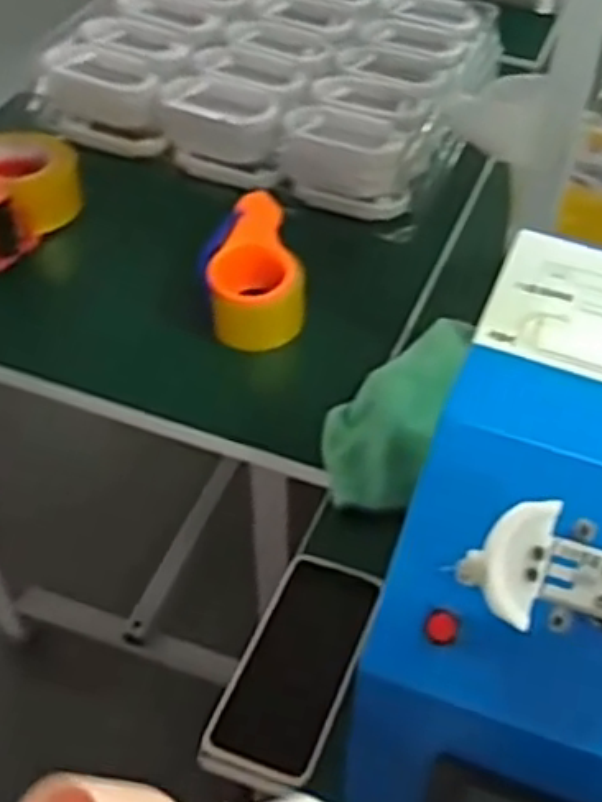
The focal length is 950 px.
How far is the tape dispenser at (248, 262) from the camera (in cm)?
95.7
